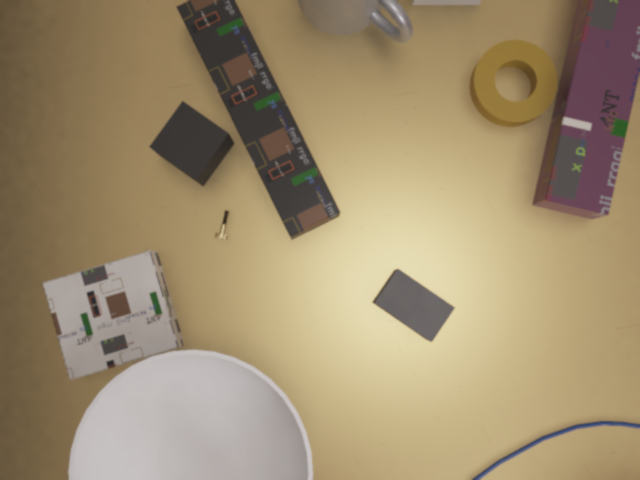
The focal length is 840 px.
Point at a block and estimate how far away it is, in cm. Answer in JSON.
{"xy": [413, 305], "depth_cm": 60.8}
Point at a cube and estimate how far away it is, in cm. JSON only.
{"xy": [192, 143], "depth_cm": 60.8}
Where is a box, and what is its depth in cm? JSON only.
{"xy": [113, 314], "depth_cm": 61.2}
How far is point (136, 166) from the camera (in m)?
0.649
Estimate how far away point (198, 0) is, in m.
0.617
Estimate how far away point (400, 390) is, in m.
0.639
